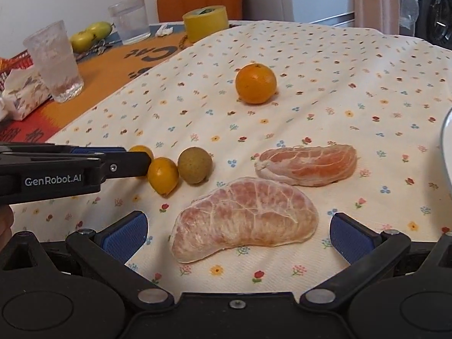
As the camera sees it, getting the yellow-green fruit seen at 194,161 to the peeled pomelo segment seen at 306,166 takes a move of 7.6 cm to the right, 0.2 cm down and 2.4 cm back.
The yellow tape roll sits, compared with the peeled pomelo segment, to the left in the photo.
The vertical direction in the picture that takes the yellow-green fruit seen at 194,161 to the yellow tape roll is up.
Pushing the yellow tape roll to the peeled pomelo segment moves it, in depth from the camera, closer
